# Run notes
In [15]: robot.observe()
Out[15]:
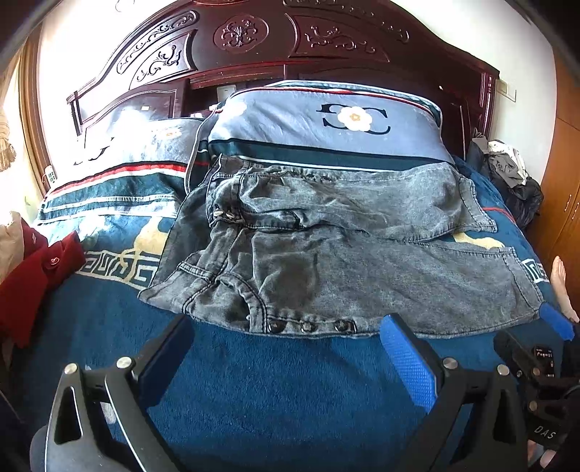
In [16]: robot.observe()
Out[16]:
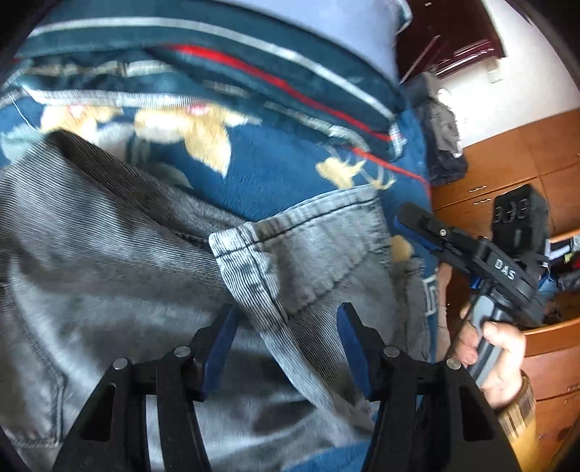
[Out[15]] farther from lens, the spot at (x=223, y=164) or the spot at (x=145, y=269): spot at (x=223, y=164)
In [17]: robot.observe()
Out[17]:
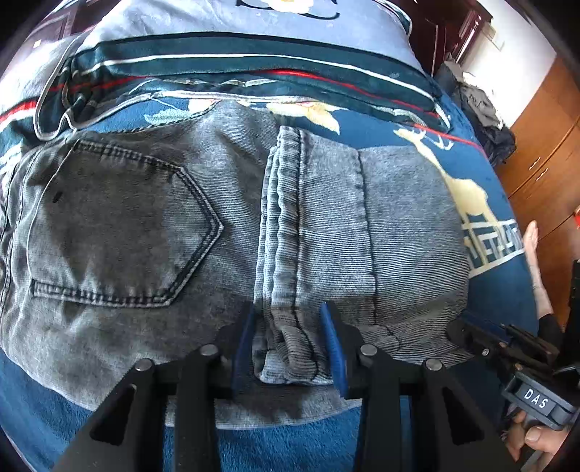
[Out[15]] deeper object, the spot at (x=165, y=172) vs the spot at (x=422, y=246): spot at (x=165, y=172)
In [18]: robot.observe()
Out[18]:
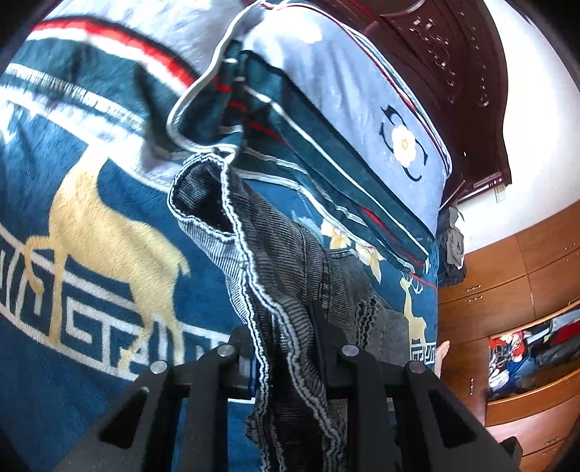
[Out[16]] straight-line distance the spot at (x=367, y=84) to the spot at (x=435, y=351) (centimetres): 48
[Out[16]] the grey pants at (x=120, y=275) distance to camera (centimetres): 9
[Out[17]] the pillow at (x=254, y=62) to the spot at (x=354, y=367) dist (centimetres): 34
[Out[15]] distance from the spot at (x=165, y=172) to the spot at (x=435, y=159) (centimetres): 60
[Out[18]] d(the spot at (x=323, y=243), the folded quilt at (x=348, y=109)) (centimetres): 22
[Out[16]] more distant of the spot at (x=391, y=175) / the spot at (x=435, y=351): spot at (x=435, y=351)
